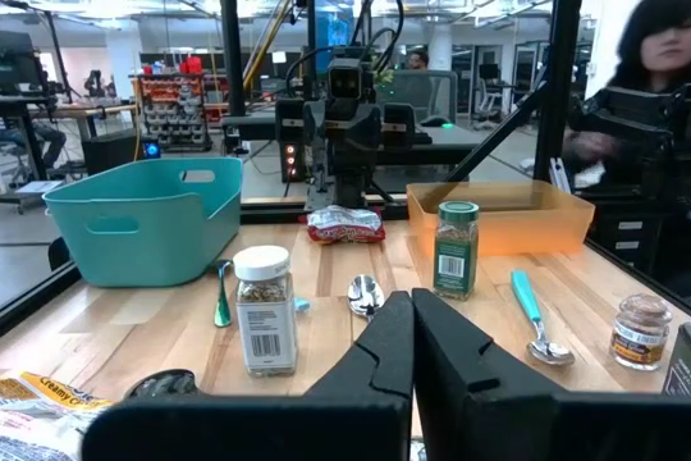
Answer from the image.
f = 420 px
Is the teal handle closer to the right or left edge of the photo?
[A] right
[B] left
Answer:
A
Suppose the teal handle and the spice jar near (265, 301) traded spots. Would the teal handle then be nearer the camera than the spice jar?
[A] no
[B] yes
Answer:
B
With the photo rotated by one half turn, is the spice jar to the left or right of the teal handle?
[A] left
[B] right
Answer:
B
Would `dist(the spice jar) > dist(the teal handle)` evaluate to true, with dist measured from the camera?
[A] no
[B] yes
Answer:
A
